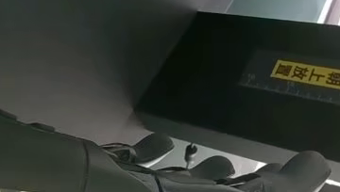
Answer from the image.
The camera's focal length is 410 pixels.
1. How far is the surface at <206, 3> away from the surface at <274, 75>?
A string stretched from the surface at <206, 3> to the surface at <274, 75> would measure 154 mm.
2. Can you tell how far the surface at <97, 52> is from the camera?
From the lens, the surface at <97, 52> is about 350 mm away.
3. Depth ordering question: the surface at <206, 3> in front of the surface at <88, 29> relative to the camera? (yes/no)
no
